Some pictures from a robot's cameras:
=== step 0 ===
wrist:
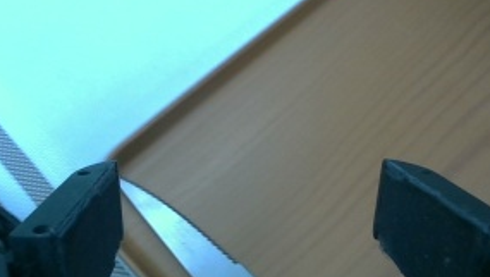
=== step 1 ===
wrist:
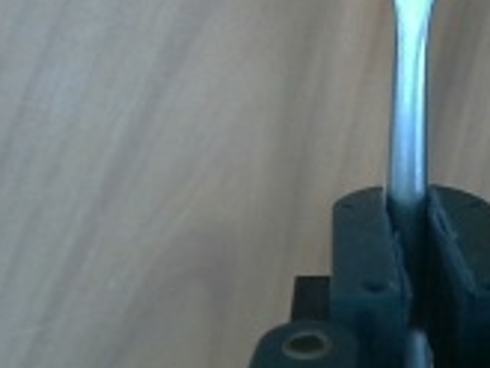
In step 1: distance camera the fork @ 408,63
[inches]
3.4 inches.
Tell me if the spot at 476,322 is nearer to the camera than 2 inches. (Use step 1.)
No.
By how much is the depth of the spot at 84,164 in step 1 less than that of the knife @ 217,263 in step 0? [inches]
1.1 inches.
